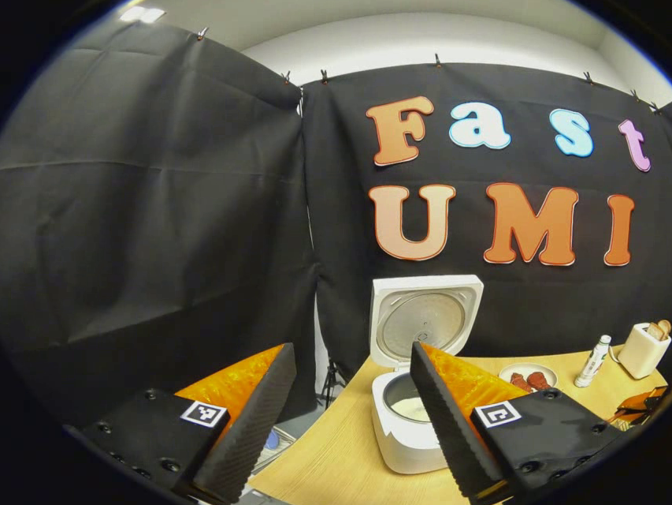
Input: The white rice cooker at (408,432) is it farther from camera than pixel (483,301)? Return a boolean.
Output: False
Input: what depth is pixel (425,81) at
Use cm. Leave out the unit.
Output: 74.2
Input: Assess if pixel (299,291) is at a larger distance from the camera than pixel (316,402). Return a boolean.
Output: False
Input: At what distance from the camera does pixel (368,310) appear (cm)? Leave out the unit.
Output: 102.6
Input: Given 120 cm, is pixel (210,82) nearer the camera than that? Return a boolean.
Output: True
